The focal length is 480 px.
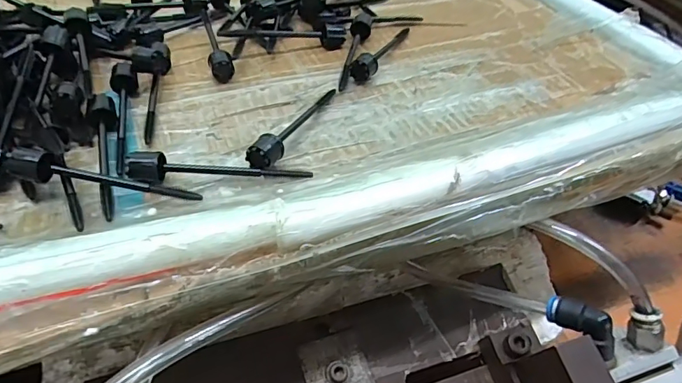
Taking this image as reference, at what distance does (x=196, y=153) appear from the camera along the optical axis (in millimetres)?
258

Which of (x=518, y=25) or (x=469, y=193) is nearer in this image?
(x=469, y=193)

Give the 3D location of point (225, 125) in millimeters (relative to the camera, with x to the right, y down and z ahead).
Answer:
(-67, -38, 279)

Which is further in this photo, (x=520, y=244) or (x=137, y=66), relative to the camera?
(x=520, y=244)

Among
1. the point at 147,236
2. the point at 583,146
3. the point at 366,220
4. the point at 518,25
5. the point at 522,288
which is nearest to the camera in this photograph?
the point at 147,236

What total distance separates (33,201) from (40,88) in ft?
0.242

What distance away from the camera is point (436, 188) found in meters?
0.228

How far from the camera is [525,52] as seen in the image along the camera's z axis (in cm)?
35.5

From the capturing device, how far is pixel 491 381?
273 millimetres

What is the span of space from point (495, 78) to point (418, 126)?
0.080 m

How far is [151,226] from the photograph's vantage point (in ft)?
0.644

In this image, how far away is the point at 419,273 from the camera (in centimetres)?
29.3

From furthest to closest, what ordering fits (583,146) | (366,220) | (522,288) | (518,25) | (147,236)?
1. (518,25)
2. (522,288)
3. (583,146)
4. (366,220)
5. (147,236)

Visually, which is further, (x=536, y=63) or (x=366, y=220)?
(x=536, y=63)

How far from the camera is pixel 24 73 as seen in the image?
25.9cm

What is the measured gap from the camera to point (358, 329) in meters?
0.275

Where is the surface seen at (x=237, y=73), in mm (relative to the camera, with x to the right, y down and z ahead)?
(-68, -78, 317)

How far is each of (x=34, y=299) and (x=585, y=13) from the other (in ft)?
1.376

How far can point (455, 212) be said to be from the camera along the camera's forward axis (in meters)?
0.232

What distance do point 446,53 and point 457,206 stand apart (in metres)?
0.161

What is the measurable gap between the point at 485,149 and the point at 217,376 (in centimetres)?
18.7

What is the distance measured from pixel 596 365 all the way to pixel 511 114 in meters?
0.149

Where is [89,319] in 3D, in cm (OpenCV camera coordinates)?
(-9.6, 4.9, 18.4)
